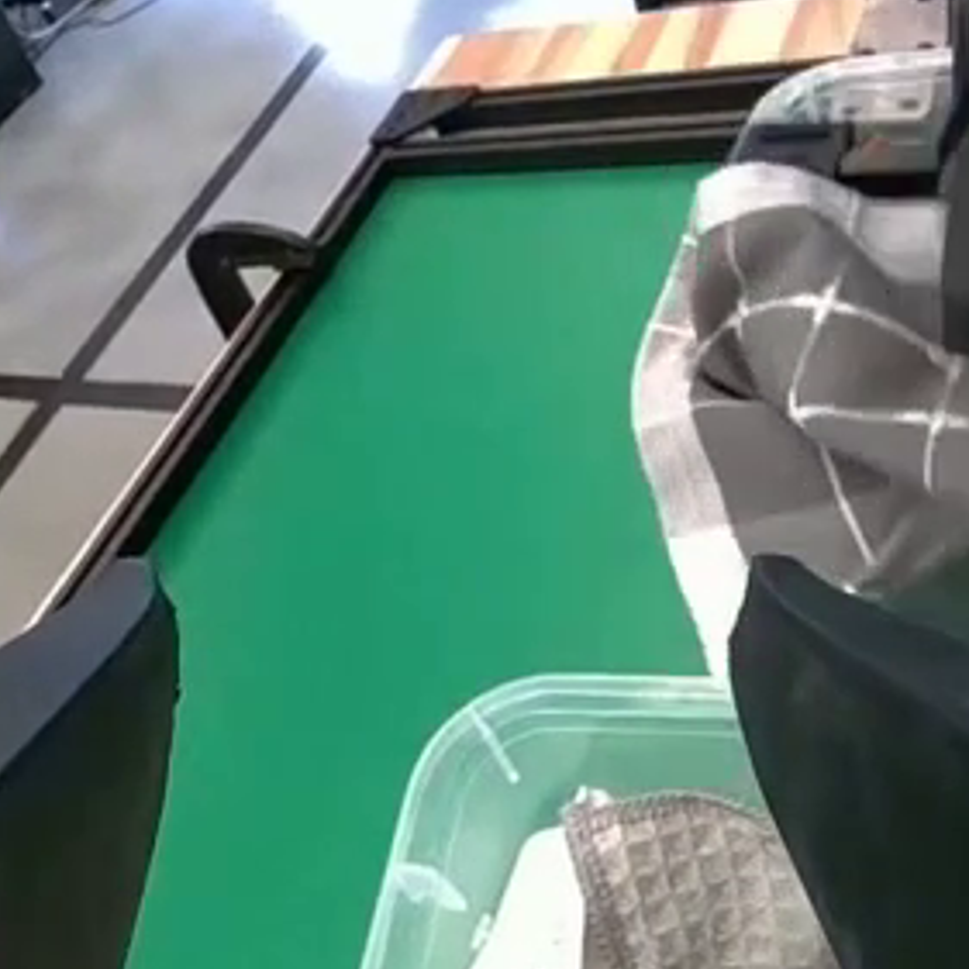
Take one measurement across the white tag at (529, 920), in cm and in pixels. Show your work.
True size ≈ 2.0 cm
Endpoints: (499, 907), (584, 944)
Apparent size = √((584 - 499)² + (944 - 907)²) = 93 px
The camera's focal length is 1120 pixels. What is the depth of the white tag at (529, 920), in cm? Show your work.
Distance = focal length · true size / apparent size = 1120 · 2.0 / 93 = 24.1 cm
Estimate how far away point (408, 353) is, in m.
0.613
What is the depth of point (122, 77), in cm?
337.0
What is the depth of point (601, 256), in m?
0.613
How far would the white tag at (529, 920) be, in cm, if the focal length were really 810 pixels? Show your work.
Distance = focal length · true size / apparent size = 810 · 2.0 / 93 = 17.4 cm
